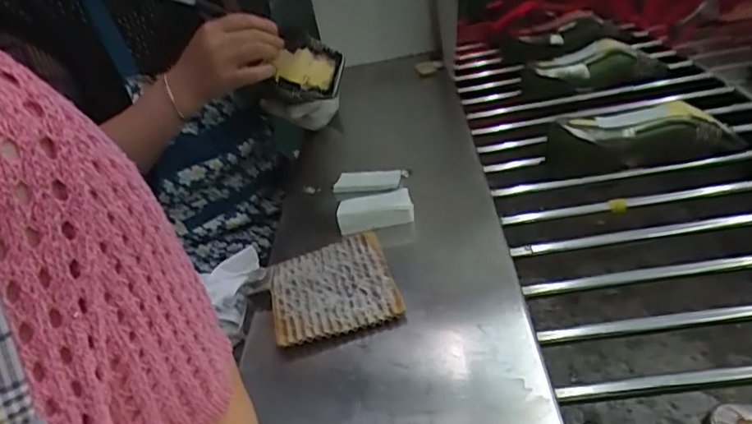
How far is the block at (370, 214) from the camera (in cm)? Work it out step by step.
Opposite edges: (337, 219), (413, 203)
Actual size ≈ 8.3 cm
Apparent size = √((413 - 337)² + (219 - 203)²) = 78 px
Focal length ≈ 570 px
Depth = focal length × actual size / apparent size = 570 × 8.3 / 78 = 60.7 cm
